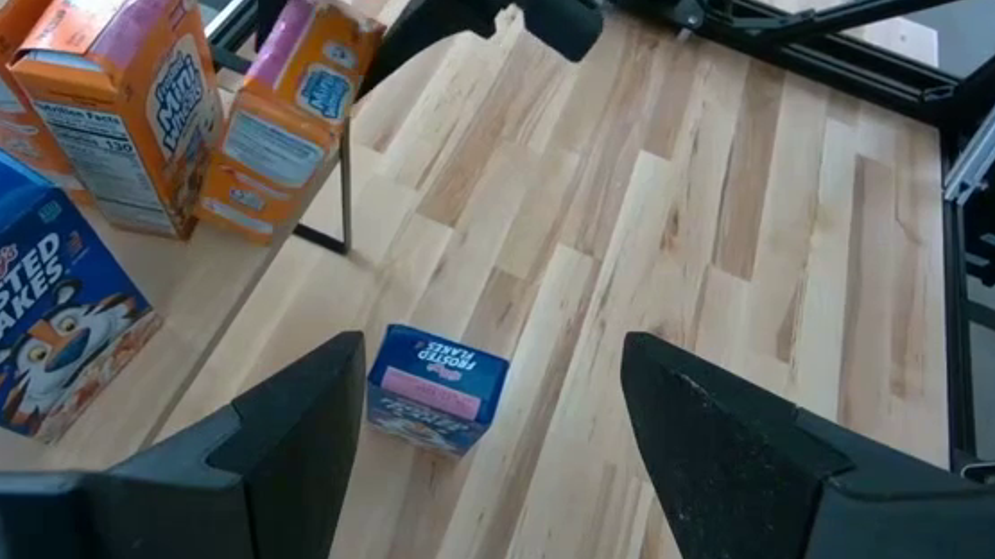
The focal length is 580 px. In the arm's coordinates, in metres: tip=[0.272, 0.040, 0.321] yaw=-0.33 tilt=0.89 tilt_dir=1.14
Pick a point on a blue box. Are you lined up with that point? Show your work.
Blue box: at (11, 323)
Spot straight below the gripper: (409, 537)
Error right in the picture ≈ -0.153 m
Error up in the picture ≈ 0.046 m
Picture right, in the arm's axes = (cos(yaw), sin(yaw)) = (cos(-0.33), sin(-0.33)) = (0.946, -0.324)
Picture up, in the arm's axes = (-sin(yaw), cos(yaw)) = (0.324, 0.946)
Move = error right · picture right + error up · picture up = -0.153 · (0.946, -0.324) + 0.046 · (0.324, 0.946) = (-0.130, 0.093) m
Goal = tip + move = (0.272, 0.040) + (-0.130, 0.093) = (0.142, 0.133) m
Length of the move = √((-0.130)² + 0.093²) = 0.160 m
Lined up (within 0.02 m)? 0.160 ≥ 0.02, so no
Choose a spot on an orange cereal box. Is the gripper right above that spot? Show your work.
Orange cereal box: at (311, 65)
Spot straight below the gripper: (409, 537)
Error right in the picture ≈ -0.059 m
Error up in the picture ≈ 0.155 m
Picture right, in the arm's axes = (cos(yaw), sin(yaw)) = (cos(-0.33), sin(-0.33)) = (0.946, -0.324)
Picture up, in the arm's axes = (-sin(yaw), cos(yaw)) = (0.324, 0.946)
Move = error right · picture right + error up · picture up = -0.059 · (0.946, -0.324) + 0.155 · (0.324, 0.946) = (-0.006, 0.166) m
Goal = tip + move = (0.272, 0.040) + (-0.006, 0.166) = (0.266, 0.206) m
Length of the move = √((-0.006)² + 0.166²) = 0.166 m
Lined up (within 0.02 m)? 0.166 ≥ 0.02, so no
